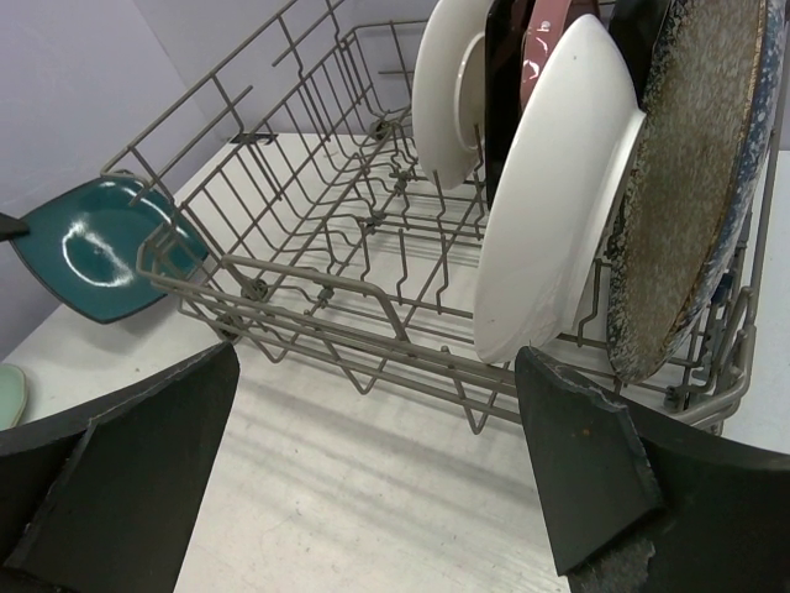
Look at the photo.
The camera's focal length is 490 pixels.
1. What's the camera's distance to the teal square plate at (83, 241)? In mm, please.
597 millimeters
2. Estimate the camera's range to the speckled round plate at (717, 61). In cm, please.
27 centimeters
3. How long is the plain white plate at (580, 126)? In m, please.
0.16 meters
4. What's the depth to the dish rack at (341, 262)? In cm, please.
57 centimeters
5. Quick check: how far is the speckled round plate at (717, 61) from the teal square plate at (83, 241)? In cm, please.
66 centimeters
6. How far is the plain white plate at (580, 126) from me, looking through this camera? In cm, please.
19 centimeters
